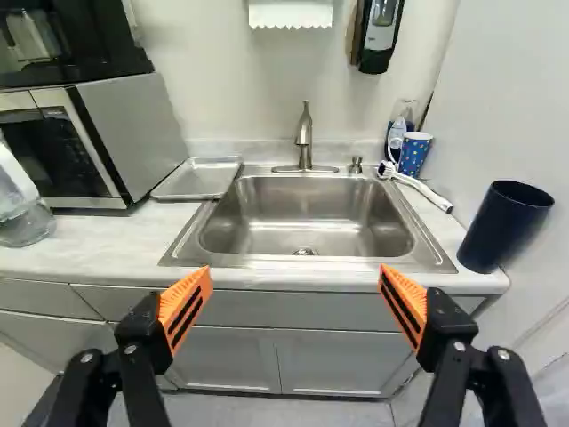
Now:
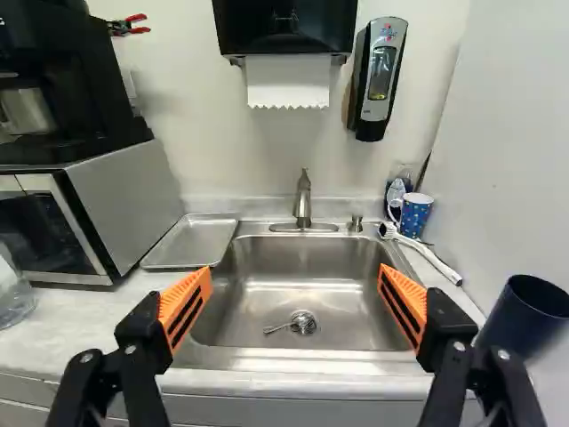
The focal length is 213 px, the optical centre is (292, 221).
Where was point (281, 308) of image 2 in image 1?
[283, 245]
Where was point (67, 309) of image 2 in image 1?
[86, 230]
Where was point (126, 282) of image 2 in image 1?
[139, 210]
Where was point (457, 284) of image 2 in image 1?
[447, 211]
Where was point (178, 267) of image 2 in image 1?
[186, 198]
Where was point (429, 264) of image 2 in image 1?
[424, 198]
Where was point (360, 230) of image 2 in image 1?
[359, 172]
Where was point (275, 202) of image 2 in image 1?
[276, 145]
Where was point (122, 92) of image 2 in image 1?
[123, 18]
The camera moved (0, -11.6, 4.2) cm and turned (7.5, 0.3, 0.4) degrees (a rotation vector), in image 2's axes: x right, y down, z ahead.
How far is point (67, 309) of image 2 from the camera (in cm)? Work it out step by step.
Match in image 1: (86, 230)
Lens distortion: too large to triangulate
Depth by eye ≈ 50.4 cm
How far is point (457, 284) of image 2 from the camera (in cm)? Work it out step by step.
Match in image 1: (447, 211)
Lens distortion: small
Without the rotation = (447, 211) rotated by (-7.5, -0.3, -0.4) degrees = (446, 238)
Shift in y = 238 − 284 = -46 px
Pixels from centre = 238 − 221 = 17 px
Depth = (focal length × move down − pixels from centre × move ahead) ÷ shift = (213 × (-11.6) − 17 × 4.2) ÷ (-46) = (-2470.8 − 71.4) ÷ (-46) = -2542.2 ÷ (-46) = 55.3 cm
